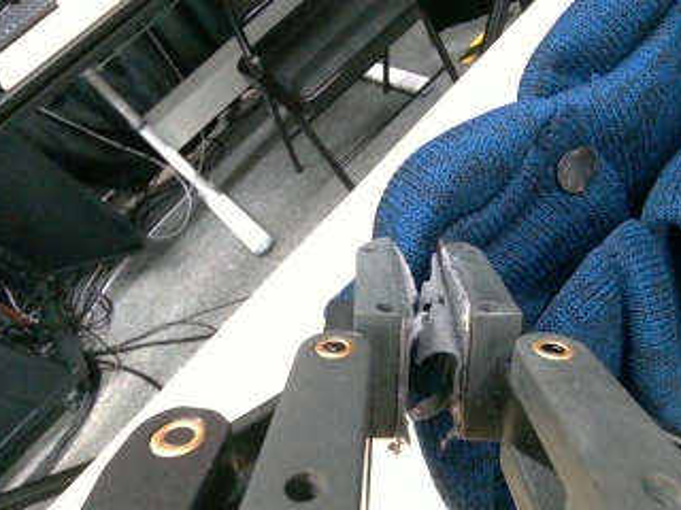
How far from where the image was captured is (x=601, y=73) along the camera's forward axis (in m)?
0.118

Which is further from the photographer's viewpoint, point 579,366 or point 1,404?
point 1,404

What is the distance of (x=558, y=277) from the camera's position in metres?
0.115

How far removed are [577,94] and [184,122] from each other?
1581 mm

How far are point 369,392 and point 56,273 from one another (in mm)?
1992

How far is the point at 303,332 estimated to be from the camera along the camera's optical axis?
378mm

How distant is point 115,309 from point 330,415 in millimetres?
1805

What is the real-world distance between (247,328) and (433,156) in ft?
1.098

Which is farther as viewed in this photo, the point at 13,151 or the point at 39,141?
the point at 39,141

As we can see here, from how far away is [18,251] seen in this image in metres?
1.674

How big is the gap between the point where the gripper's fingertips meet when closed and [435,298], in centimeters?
1.6

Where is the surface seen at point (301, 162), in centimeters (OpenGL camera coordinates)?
(-13.6, 33.0, -166.6)

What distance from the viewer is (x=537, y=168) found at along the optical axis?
0.118 meters

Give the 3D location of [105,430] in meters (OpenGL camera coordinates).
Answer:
(-0.670, -0.504, -1.374)

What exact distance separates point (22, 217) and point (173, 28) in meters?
0.826

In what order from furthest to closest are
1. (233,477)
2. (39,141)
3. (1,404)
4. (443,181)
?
(39,141)
(1,404)
(443,181)
(233,477)

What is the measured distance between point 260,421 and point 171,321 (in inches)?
60.58

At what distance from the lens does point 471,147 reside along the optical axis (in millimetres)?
99

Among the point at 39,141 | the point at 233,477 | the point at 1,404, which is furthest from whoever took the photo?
the point at 39,141

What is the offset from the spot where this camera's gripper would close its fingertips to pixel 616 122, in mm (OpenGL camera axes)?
(52, 42, 0)

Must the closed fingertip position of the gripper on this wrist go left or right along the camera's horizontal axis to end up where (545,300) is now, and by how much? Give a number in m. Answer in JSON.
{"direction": "right", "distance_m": 0.031}

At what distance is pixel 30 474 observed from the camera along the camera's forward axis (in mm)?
1389

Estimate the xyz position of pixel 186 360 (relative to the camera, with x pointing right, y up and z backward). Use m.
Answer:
(-0.445, -0.307, -1.380)

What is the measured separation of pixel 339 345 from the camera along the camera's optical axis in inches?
2.91

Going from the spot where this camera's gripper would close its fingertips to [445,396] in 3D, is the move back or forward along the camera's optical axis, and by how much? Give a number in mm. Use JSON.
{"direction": "back", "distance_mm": 25}

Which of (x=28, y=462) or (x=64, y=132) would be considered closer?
(x=28, y=462)

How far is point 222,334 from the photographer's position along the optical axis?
0.420 meters
